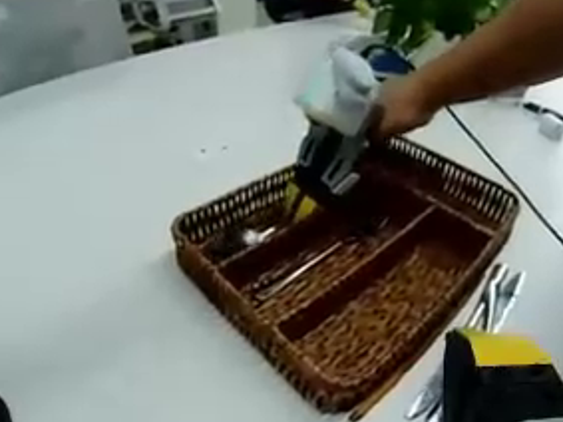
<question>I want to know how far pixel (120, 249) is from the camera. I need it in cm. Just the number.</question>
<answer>45.0</answer>
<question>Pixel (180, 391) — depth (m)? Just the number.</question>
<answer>0.320</answer>
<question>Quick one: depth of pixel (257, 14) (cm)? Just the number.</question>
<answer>313.1</answer>
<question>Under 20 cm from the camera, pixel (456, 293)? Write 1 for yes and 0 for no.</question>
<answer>0</answer>
